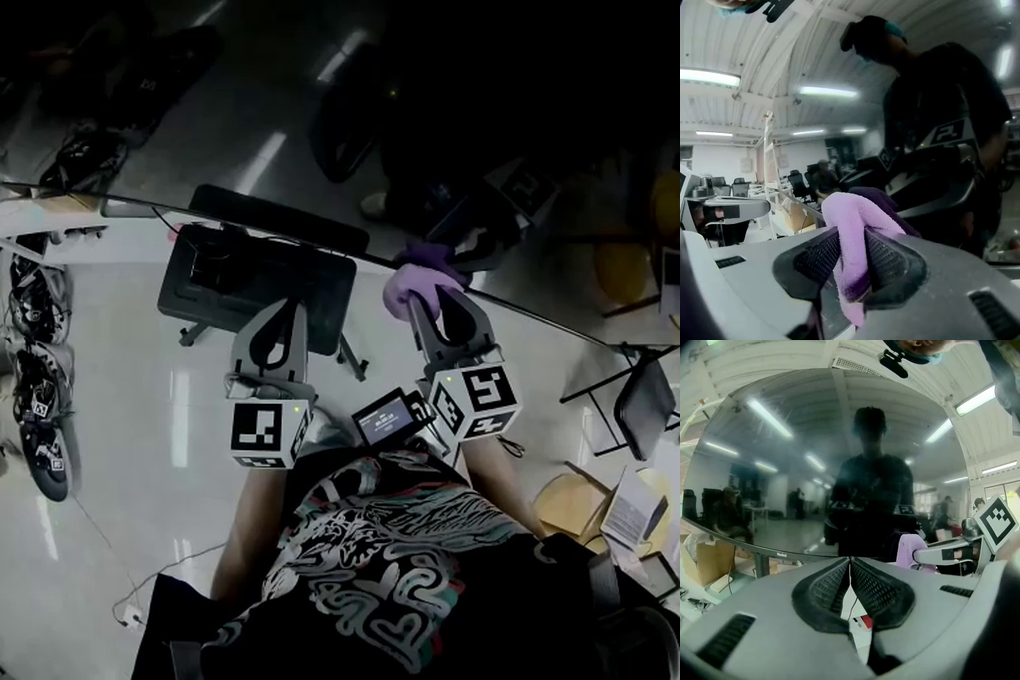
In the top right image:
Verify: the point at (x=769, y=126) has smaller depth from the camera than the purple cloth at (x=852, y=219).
Nope
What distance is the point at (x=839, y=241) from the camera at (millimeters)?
Approximately 96 mm
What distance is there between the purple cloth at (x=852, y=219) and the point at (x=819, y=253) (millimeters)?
Approximately 40 mm
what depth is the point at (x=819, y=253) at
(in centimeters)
Approximately 7.1 cm
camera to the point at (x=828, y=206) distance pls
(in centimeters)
Approximately 10.8 cm
